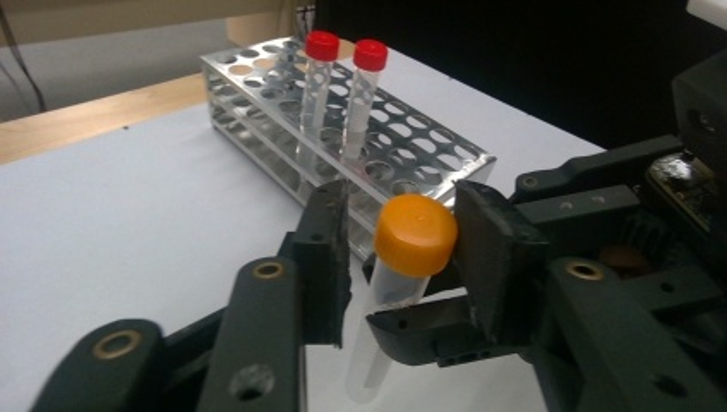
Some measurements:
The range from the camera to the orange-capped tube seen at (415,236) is 93 millimetres.
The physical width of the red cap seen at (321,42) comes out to 20 millimetres.
